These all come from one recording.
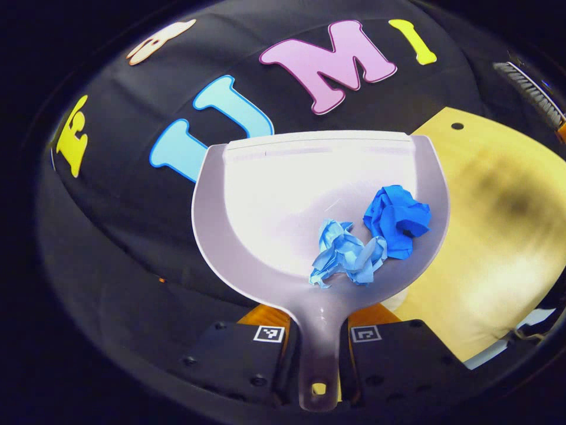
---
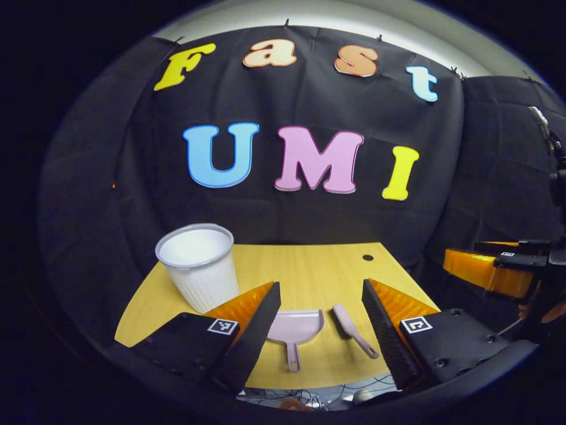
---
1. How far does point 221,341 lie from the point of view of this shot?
0.058 metres.
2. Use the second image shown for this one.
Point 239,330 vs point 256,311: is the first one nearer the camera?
Yes.
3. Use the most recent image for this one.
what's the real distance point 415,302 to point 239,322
0.101 metres.
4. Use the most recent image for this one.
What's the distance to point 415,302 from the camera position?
0.078 metres.
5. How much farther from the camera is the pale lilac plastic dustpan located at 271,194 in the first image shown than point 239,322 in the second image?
0.054 metres.
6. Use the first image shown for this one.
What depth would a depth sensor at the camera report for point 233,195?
0.141 metres.
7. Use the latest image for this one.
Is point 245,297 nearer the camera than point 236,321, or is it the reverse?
Point 236,321.
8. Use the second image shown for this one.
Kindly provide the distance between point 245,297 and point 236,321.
0.031 metres.
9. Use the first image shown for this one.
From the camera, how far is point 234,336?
0.066 metres.
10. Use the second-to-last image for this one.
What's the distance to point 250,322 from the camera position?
0.088 metres.
